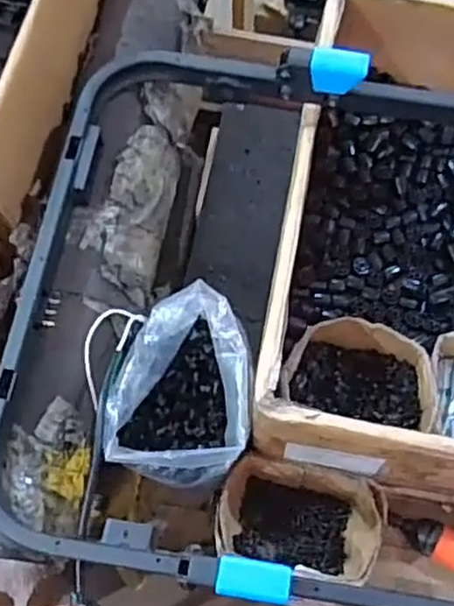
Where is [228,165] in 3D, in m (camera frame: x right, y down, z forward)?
(0.004, -0.181, 0.952)

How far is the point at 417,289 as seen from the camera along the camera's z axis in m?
0.842

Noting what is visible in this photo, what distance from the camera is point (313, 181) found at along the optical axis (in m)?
0.891

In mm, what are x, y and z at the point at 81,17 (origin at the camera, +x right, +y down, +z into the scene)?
(-158, -311, 806)

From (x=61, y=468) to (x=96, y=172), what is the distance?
28.9 centimetres

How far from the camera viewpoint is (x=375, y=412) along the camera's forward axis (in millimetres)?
754

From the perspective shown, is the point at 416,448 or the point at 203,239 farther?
the point at 203,239

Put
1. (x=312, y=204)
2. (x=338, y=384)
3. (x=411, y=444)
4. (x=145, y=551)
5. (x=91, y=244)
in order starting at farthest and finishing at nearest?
(x=312, y=204) > (x=338, y=384) > (x=91, y=244) > (x=411, y=444) > (x=145, y=551)

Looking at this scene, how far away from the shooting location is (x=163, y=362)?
27.66 inches

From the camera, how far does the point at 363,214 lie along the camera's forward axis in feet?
2.910

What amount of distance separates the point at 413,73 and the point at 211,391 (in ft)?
1.645

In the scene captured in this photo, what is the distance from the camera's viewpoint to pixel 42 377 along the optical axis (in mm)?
626

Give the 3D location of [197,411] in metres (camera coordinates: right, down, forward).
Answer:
(-0.031, 0.113, 0.720)

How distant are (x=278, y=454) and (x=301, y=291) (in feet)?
0.675

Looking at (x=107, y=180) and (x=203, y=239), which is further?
(x=203, y=239)

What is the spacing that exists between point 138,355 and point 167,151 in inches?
8.69

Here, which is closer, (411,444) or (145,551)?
(145,551)

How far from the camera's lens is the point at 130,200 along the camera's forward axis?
2.323 feet

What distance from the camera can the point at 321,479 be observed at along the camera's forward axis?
751mm

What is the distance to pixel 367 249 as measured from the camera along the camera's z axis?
87.1cm

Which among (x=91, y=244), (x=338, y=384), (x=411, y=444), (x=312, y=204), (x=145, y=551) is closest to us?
(x=145, y=551)

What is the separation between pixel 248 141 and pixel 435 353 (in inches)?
15.69

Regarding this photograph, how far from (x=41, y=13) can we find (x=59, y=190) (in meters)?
0.187
